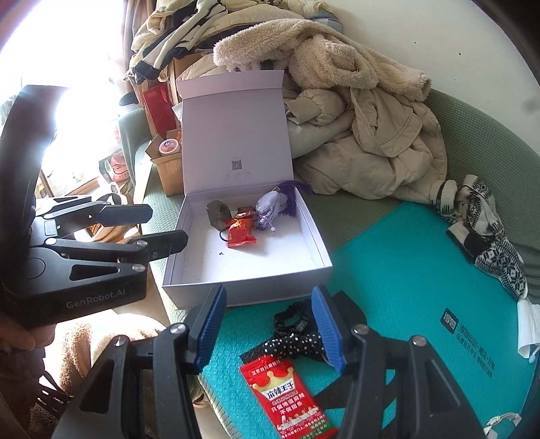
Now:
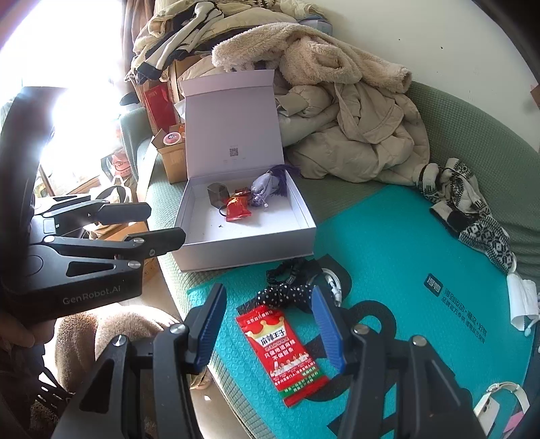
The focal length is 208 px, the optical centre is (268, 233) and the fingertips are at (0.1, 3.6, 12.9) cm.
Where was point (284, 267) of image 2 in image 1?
[293, 309]
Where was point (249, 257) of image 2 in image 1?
[254, 295]
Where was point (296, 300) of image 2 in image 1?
[307, 352]
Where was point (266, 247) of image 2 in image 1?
[273, 285]
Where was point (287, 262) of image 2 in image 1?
[297, 304]
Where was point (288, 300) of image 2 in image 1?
[299, 352]
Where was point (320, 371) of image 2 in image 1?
[329, 423]
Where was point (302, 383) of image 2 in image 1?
[310, 435]
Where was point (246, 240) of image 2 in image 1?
[252, 280]
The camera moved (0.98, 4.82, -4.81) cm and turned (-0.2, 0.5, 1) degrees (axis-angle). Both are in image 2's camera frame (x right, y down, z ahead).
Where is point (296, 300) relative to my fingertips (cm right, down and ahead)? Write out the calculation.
Same point in image 1: (307, 352)
Lens distortion: too large to triangulate
Depth ≈ 25.5 cm
Right of the camera ≈ 3.6 cm
Down from the camera ≈ 8.5 cm
From the fingertips = (right, down, depth) − fingertips = (3.6, 8.5, 25.5) − (0.1, 3.6, 12.9) = (3.5, 4.9, 12.6) cm
Between the fingers? no
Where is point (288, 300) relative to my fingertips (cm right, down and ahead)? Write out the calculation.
Same point in image 1: (299, 352)
Lens distortion: too large to triangulate
Depth ≈ 25.5 cm
Right of the camera ≈ 2.6 cm
Down from the camera ≈ 8.5 cm
From the fingertips = (right, down, depth) − fingertips = (2.6, 8.5, 25.5) − (0.1, 3.6, 12.9) = (2.5, 4.9, 12.6) cm
Between the fingers? no
